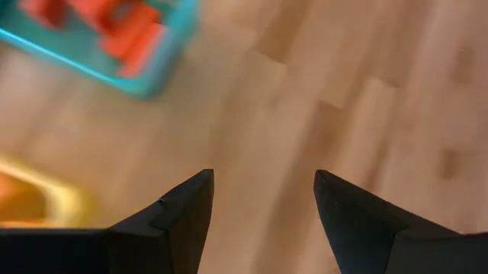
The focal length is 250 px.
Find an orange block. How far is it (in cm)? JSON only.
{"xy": [142, 49], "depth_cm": 23.1}
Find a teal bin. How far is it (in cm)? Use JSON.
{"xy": [66, 46], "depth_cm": 24.1}
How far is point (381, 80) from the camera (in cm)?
26.3
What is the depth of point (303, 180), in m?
0.234
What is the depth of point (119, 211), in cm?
21.6
